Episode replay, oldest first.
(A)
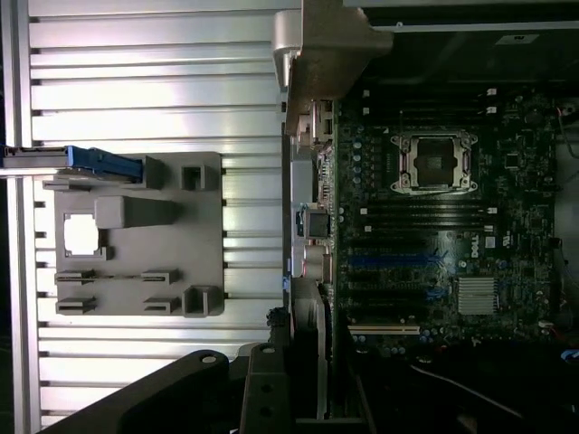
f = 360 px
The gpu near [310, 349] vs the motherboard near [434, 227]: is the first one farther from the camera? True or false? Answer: false
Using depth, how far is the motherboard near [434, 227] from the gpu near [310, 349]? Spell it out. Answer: fourteen inches
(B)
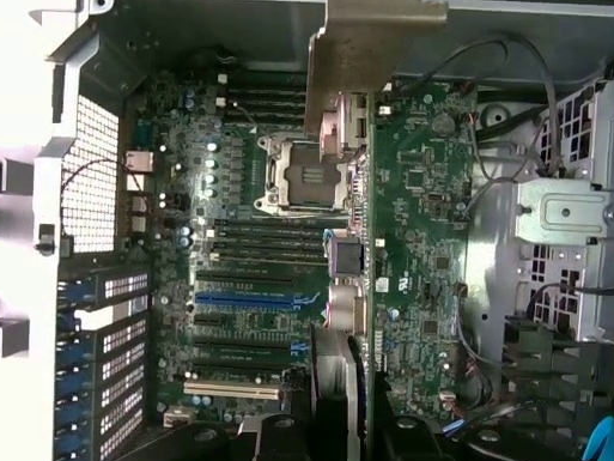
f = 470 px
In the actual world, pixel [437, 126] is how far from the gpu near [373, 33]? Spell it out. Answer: fourteen inches
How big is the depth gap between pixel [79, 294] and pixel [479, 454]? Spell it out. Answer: nine inches
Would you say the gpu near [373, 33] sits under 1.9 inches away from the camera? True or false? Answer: false
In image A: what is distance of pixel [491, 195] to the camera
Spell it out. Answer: seventeen inches
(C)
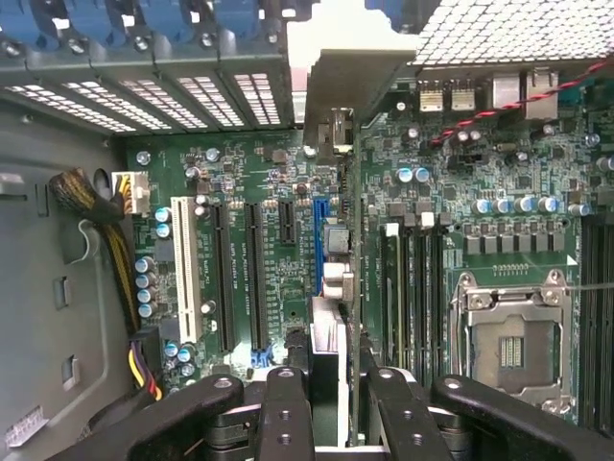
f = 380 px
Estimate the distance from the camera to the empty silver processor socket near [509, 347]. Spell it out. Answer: nine inches
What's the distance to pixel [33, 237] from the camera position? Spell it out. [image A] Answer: eighteen inches
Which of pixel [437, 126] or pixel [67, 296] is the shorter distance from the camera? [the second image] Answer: pixel [67, 296]
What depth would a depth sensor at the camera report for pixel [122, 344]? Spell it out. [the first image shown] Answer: eighteen inches
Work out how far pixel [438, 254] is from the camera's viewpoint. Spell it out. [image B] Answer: seventeen inches
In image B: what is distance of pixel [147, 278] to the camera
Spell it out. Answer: seventeen inches
